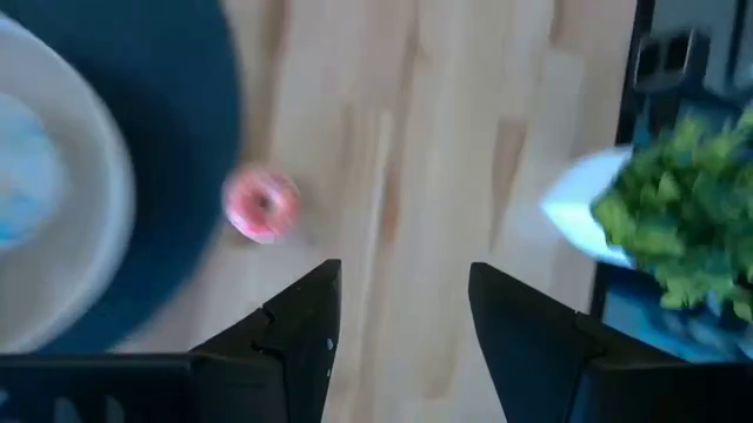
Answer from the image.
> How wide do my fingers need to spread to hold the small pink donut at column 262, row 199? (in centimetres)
About 5.0 cm, judging by the image.
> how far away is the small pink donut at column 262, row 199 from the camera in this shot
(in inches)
The camera is 10.1 in from the small pink donut at column 262, row 199.
